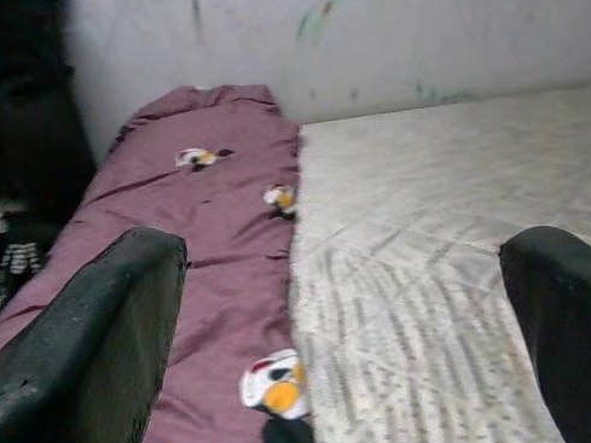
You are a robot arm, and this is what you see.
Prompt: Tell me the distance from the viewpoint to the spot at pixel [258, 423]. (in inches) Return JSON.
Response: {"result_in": 19.3}

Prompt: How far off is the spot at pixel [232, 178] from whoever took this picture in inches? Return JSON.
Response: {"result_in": 40.1}

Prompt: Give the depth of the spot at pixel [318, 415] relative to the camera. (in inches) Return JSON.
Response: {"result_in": 20.2}

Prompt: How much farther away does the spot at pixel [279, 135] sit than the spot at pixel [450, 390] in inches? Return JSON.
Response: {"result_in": 25.8}

